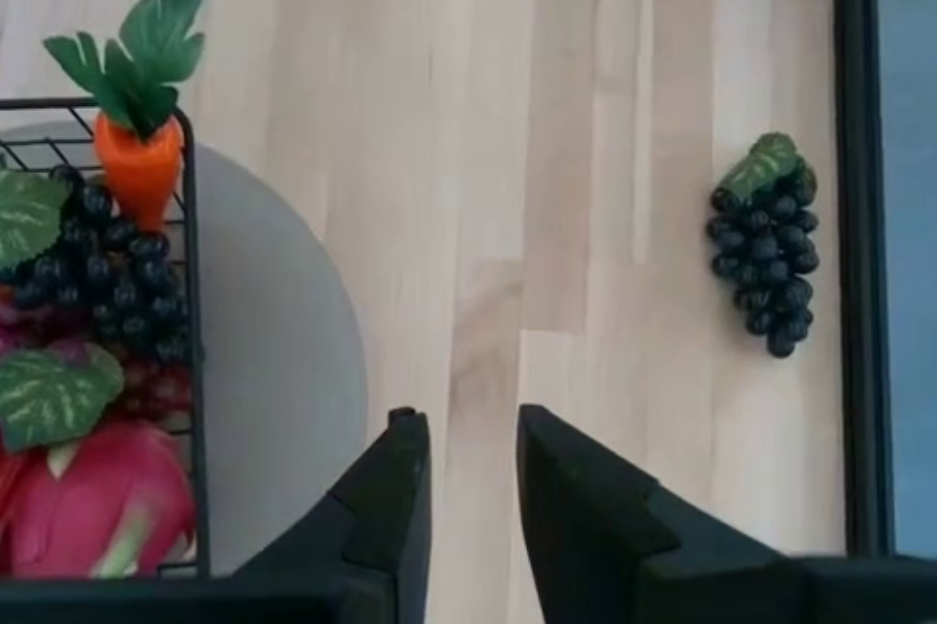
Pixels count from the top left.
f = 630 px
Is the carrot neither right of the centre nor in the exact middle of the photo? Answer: Yes
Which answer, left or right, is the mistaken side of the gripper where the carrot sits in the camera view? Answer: Right
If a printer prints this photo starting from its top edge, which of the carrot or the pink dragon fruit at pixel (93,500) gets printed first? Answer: The carrot
